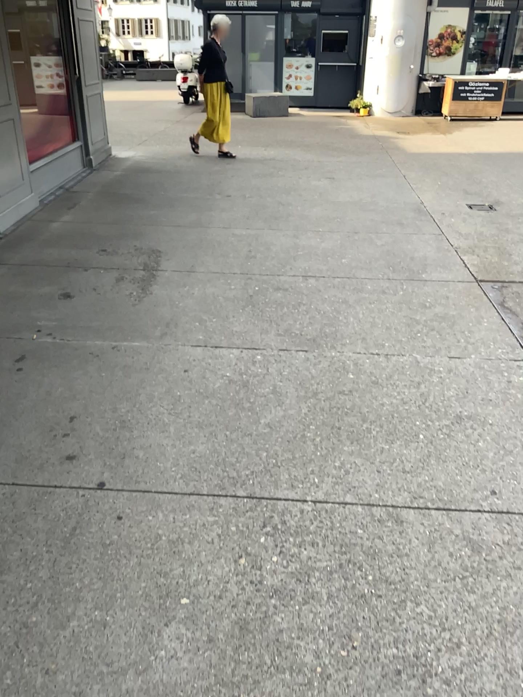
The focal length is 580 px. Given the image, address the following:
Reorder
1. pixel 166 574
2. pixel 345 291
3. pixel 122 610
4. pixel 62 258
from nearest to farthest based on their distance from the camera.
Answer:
pixel 122 610 < pixel 166 574 < pixel 345 291 < pixel 62 258

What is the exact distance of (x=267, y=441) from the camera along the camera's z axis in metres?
2.35

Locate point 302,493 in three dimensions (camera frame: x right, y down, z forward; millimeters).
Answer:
(149, 541, 2080)

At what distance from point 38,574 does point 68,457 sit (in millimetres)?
554

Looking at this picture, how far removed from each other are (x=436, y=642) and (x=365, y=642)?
0.62 ft

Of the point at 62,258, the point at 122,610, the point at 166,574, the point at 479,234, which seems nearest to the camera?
the point at 122,610

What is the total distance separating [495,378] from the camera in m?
2.81

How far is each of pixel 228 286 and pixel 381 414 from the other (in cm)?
163

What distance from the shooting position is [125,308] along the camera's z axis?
3484 mm

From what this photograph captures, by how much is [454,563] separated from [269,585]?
0.58 m

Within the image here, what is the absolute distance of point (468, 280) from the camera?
13.1 ft

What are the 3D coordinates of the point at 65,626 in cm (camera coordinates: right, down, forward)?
(-53, 78, 160)

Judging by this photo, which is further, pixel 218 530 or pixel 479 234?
pixel 479 234

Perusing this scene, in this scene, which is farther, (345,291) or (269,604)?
(345,291)

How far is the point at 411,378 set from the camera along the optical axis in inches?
110

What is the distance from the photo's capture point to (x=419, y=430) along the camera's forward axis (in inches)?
95.4

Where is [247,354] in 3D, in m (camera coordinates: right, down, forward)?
(-0.06, 0.07, 3.00)

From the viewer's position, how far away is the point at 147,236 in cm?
473

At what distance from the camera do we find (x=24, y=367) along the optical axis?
9.32 ft

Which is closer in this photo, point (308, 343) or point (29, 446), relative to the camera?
point (29, 446)

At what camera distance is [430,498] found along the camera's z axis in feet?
6.76

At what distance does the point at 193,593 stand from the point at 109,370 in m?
1.38

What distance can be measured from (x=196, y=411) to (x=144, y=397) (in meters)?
0.26
